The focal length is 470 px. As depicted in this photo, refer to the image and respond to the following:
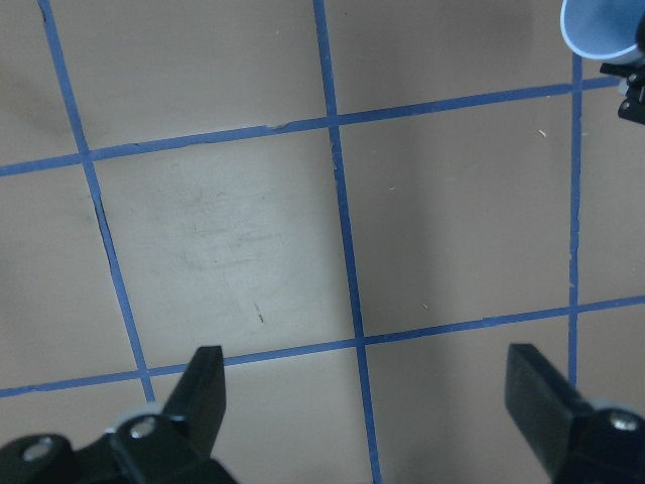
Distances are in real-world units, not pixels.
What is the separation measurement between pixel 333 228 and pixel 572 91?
267mm

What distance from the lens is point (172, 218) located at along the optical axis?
466mm

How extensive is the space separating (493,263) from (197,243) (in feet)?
1.008

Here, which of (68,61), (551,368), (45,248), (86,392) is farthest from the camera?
(86,392)

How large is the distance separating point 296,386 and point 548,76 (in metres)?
0.410

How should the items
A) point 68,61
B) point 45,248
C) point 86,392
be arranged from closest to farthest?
point 68,61, point 45,248, point 86,392

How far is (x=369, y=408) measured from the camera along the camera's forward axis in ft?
1.764

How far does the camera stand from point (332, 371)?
0.522m

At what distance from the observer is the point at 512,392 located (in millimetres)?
140

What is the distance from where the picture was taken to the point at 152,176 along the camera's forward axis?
1.490 ft

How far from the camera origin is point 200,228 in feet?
1.542

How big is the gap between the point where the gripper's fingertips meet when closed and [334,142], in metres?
0.324

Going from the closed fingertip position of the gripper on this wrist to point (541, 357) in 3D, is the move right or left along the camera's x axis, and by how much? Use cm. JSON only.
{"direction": "right", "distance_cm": 4.8}

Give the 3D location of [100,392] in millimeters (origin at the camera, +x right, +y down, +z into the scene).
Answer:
(-251, 166, 513)

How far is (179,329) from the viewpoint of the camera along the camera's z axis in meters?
0.498

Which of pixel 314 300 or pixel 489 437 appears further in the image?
pixel 489 437

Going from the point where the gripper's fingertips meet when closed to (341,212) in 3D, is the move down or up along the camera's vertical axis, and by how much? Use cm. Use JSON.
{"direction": "up", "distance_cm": 6.7}

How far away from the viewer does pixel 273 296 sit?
494 mm

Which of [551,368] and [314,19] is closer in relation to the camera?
[551,368]

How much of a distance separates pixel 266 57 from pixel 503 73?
0.223m

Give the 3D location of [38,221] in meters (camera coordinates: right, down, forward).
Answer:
(-0.285, -0.019, 0.459)

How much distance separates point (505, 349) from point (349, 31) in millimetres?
372

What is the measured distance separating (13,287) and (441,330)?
447 mm

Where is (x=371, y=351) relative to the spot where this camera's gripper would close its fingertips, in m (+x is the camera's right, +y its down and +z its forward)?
(0.033, 0.083, 0.359)

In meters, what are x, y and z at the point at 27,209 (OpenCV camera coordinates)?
(-0.294, -0.030, 0.456)

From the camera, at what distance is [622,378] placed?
1.788 feet
